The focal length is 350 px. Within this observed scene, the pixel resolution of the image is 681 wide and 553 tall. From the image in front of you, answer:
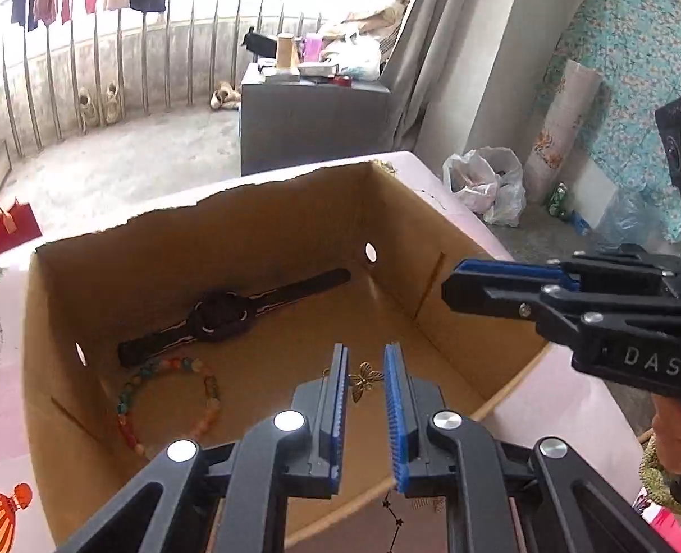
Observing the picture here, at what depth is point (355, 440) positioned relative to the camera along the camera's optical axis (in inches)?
9.44

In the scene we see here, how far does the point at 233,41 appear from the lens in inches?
68.19

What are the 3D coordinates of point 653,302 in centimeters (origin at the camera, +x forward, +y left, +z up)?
(8.3, -10.8, -0.9)

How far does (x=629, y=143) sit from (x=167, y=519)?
6.327ft

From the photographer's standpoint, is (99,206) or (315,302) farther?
(99,206)

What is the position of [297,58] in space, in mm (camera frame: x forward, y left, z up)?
(1202, 189, 889)

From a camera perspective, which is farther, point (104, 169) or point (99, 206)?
point (104, 169)

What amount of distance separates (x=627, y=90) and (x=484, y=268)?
1.81 meters

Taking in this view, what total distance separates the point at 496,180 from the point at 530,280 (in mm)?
1364

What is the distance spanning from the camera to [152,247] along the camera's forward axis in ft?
0.76

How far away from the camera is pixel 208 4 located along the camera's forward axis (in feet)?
4.77

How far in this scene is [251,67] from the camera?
1.17 metres

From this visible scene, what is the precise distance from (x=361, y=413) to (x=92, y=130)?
87.36 inches

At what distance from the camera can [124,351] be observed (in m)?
0.25

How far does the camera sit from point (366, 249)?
351 millimetres

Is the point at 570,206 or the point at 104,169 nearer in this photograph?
the point at 104,169

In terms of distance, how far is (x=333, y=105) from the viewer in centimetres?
116.0
